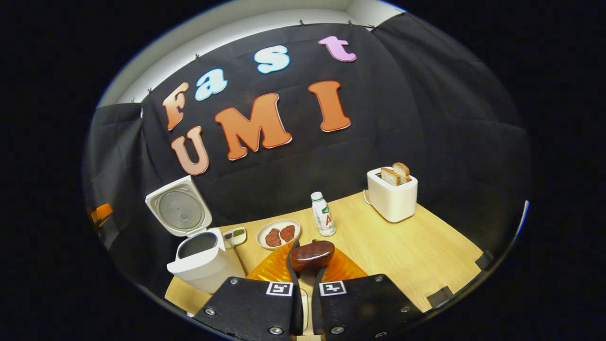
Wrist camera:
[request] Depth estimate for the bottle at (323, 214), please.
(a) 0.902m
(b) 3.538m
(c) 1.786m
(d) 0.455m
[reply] (d)
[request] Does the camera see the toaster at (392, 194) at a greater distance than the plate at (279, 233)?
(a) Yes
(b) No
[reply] (b)
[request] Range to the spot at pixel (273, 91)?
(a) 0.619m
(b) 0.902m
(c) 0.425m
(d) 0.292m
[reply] (a)
